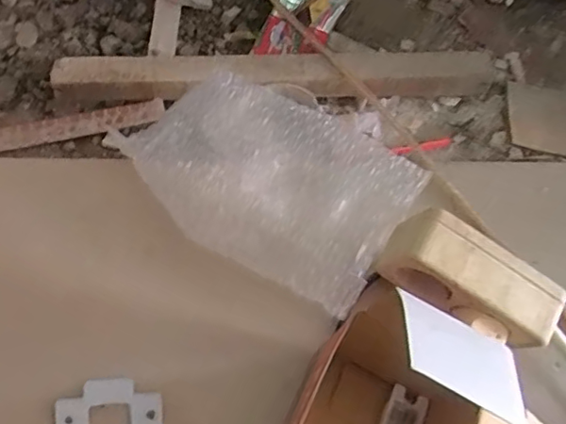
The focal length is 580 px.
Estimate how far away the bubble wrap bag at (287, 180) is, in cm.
41.6
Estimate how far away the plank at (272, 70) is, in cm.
52.5
